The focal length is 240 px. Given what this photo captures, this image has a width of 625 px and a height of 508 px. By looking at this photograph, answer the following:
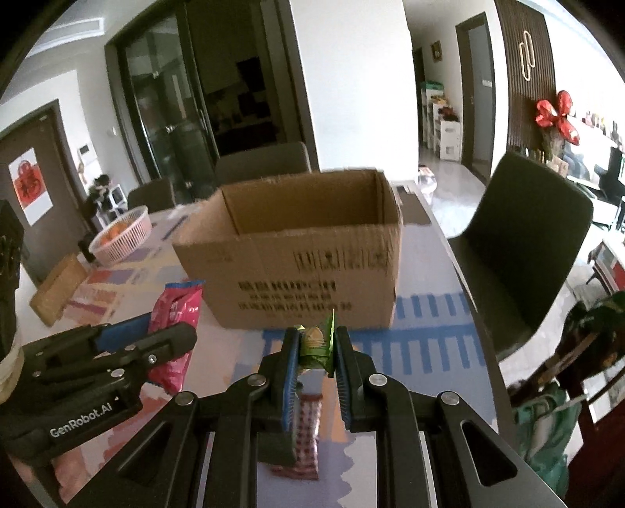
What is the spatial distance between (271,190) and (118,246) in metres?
0.56

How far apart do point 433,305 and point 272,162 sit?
69.9 centimetres

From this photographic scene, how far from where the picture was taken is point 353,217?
1.110 feet

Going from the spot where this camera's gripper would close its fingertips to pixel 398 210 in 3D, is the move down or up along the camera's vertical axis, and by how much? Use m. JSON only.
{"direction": "up", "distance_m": 0.088}

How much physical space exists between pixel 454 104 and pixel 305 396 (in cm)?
389.8

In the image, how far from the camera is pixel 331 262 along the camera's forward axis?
0.694ft

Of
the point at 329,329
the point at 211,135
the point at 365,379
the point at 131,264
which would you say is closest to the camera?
the point at 365,379

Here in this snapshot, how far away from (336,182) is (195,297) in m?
0.23

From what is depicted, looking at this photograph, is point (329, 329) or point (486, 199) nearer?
point (329, 329)

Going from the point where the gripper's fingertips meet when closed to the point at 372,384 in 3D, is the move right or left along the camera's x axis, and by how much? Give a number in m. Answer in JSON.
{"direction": "right", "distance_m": 0.017}

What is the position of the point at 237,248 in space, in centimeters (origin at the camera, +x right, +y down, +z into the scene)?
(-7.2, -1.9, 21.3)

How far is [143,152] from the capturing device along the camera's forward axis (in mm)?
1471

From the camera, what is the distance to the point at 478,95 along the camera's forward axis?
1.97 m

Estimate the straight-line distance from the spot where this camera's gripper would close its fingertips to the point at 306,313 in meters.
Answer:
0.14

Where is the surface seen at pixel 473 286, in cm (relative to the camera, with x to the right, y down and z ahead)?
(44.5, 4.9, 57.9)

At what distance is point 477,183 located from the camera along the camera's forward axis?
2.24 metres

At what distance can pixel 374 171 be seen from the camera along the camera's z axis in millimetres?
288

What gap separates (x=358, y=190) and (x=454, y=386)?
0.27 m

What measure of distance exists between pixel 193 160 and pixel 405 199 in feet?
5.57

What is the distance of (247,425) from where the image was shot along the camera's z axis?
0.177 ft

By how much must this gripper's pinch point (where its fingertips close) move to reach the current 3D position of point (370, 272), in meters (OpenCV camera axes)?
(0.048, -0.033, 0.087)

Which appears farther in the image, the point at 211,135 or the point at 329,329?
the point at 211,135

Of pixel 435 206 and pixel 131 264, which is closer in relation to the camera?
pixel 131 264

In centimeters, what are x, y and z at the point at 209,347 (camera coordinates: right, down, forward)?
(-14.8, 10.9, 30.0)

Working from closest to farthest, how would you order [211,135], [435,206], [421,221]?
1. [421,221]
2. [211,135]
3. [435,206]

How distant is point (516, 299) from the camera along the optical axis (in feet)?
1.59

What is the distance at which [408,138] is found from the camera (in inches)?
45.64
